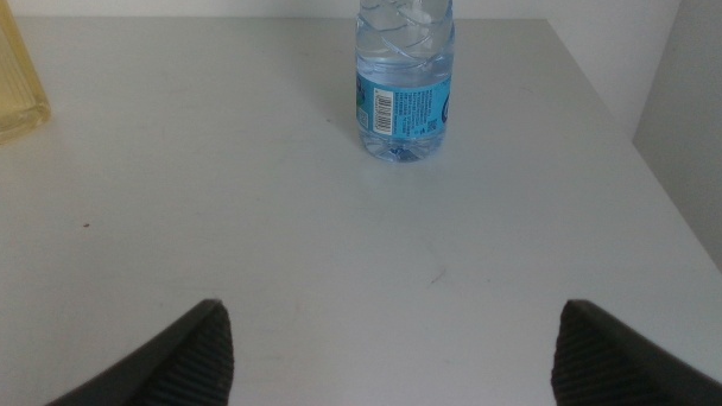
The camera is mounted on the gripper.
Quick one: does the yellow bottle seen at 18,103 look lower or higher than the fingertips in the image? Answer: higher
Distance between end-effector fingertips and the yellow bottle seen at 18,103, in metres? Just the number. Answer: 0.405
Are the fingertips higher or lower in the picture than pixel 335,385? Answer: higher
